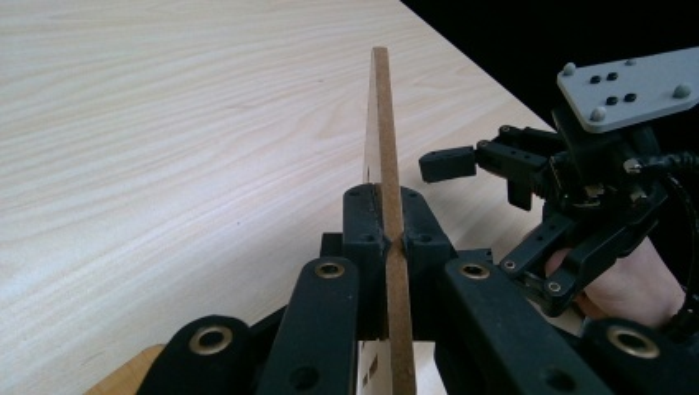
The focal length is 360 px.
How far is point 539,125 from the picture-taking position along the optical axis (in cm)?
44.6

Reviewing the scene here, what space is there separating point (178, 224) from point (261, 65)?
0.590 feet

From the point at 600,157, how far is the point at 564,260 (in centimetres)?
5.6

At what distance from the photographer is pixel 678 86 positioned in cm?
16.6

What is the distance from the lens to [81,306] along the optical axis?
171 millimetres

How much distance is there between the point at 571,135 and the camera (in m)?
0.189

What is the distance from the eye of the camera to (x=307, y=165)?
0.896 feet

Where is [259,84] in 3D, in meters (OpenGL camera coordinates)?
(-0.078, 0.098, -0.309)

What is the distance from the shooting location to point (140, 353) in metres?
0.160

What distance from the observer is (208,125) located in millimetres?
263

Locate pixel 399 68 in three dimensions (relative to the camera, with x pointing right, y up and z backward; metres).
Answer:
(0.057, 0.148, -0.407)

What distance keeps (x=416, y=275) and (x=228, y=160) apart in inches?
7.96

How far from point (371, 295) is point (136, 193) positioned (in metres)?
0.189

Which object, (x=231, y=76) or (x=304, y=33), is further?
(x=304, y=33)

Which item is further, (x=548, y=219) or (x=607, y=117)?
(x=548, y=219)

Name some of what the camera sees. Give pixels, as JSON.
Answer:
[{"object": "board", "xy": [381, 124]}]

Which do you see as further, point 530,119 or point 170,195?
point 530,119

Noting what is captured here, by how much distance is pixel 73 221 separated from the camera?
19.2cm
